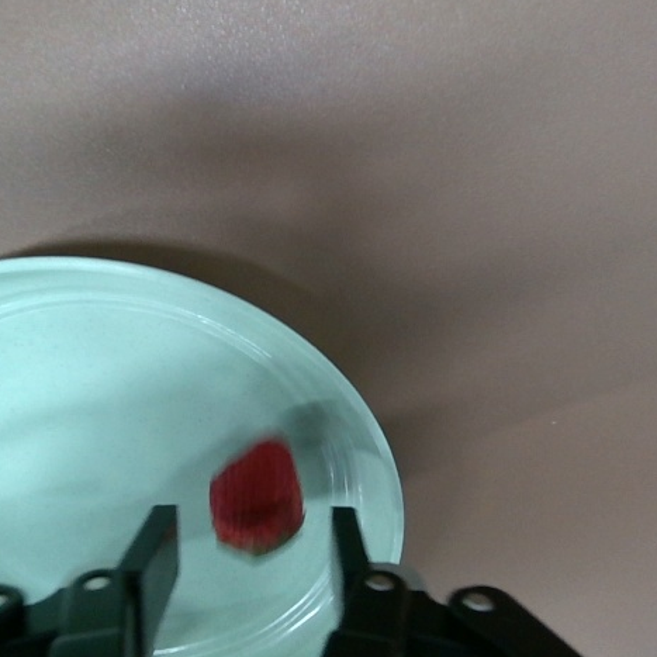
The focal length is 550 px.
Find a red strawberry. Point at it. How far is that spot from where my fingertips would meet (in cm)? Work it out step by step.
Where the fingertips would meet: pixel (252, 535), depth ≈ 16.4 cm
Red strawberry: pixel (255, 494), depth ≈ 17.0 cm
Ahead = object depth − fingertip depth = 17.0 − 16.4 = 0.6 cm
Right of the fingertips ≈ 0.0 cm
Down from the fingertips ≈ -1.1 cm
Distance = √(ahead² + right² + down²) = √(0.6² + 0.0² + (-1.1)²) = 1.3 cm
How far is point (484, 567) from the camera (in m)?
0.223
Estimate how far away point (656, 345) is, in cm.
18.8
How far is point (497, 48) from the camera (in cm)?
14.9
